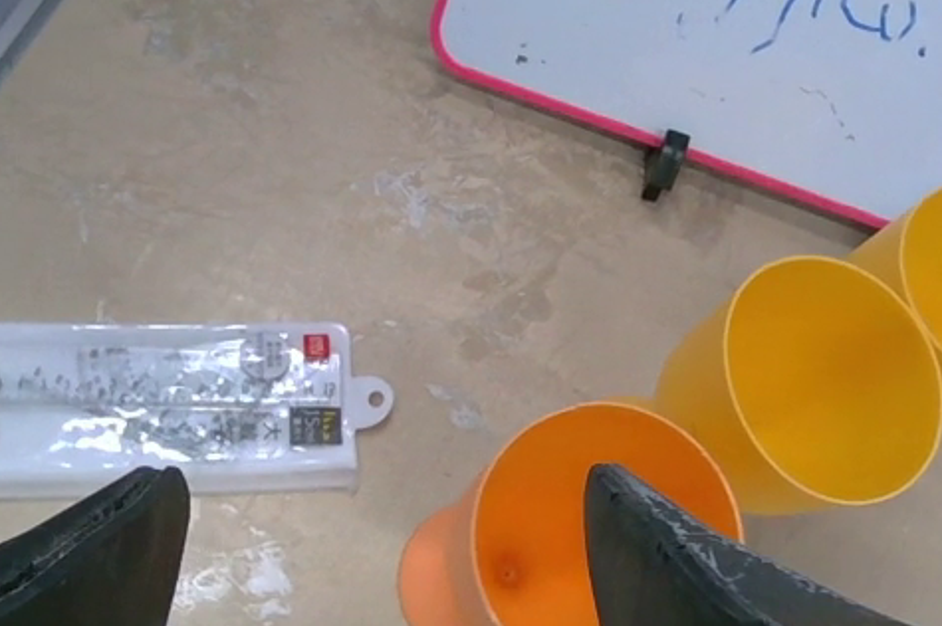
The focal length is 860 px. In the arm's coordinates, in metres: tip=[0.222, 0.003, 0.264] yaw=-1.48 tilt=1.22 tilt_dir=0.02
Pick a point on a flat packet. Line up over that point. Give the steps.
Flat packet: pixel (157, 407)
Spot straight below the gripper: (309, 603)
Offset right in the image ≈ -0.075 m
Offset up in the image ≈ 0.085 m
Image right, in the arm's axes = (cos(yaw), sin(yaw)) = (cos(-1.48), sin(-1.48)) = (0.091, -0.996)
Image up, in the arm's axes = (-sin(yaw), cos(yaw)) = (0.996, 0.091)
Move = offset right · image right + offset up · image up = -0.075 · (0.091, -0.996) + 0.085 · (0.996, 0.091) = (0.078, 0.082) m
New position = tip + move = (0.222, 0.003) + (0.078, 0.082) = (0.300, 0.085) m
Length of the move = √(0.078² + 0.082²) = 0.113 m
Lined up before the move (within 0.02 m)? 0.113 ≥ 0.02, so no
